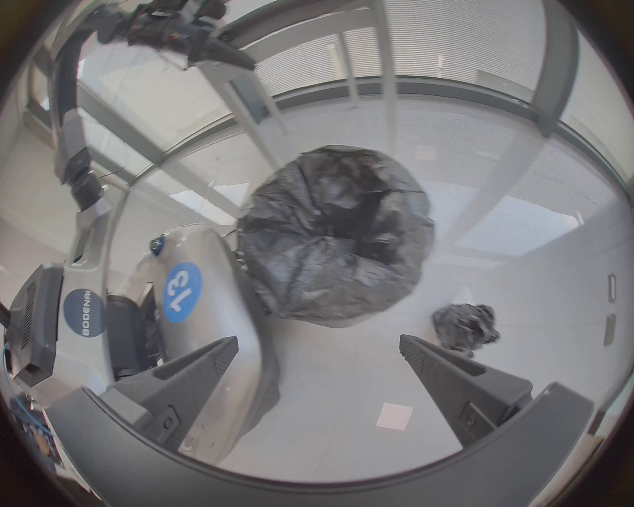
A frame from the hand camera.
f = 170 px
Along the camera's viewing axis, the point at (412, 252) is 15 cm out.
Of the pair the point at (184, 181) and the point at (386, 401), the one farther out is the point at (184, 181).
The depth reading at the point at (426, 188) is 41 cm.
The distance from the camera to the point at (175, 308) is 20 cm.
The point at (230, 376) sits 17 cm from the camera.
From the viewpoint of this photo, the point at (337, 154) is 21 cm away.
